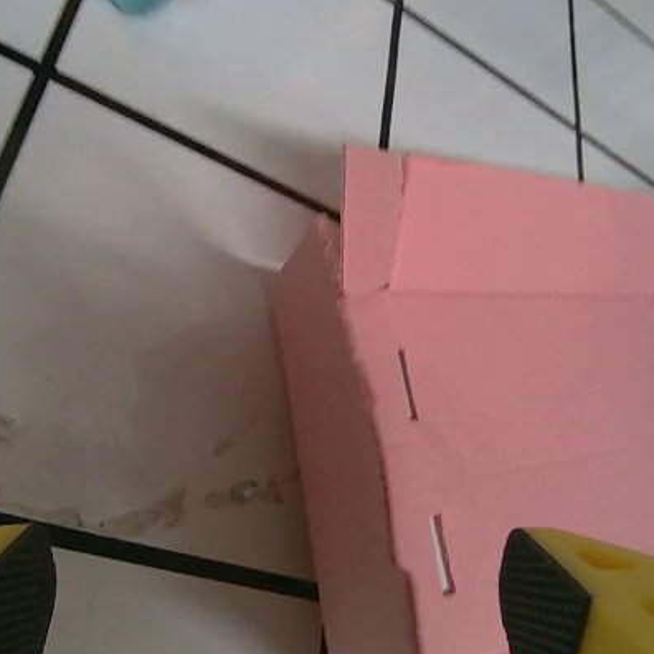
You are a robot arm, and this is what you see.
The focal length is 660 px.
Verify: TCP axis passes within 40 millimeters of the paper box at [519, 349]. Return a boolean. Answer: false
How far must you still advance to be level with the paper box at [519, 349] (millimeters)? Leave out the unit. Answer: 117
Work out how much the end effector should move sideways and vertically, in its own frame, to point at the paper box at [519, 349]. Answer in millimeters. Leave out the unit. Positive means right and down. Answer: (80, 31)
